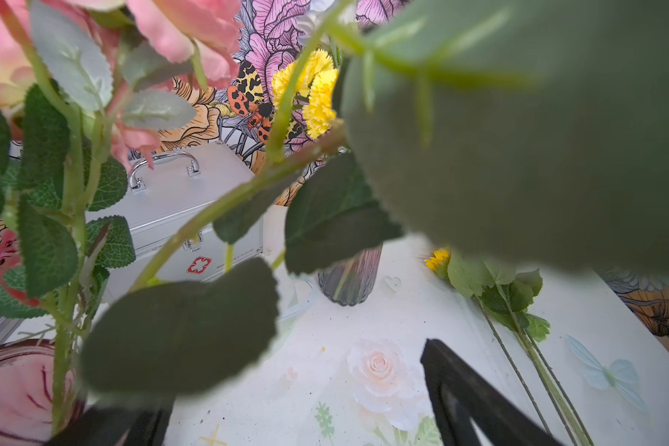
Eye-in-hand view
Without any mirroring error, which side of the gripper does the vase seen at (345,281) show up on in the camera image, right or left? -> right
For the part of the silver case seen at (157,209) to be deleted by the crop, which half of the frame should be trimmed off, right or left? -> left
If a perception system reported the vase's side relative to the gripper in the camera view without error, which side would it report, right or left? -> right
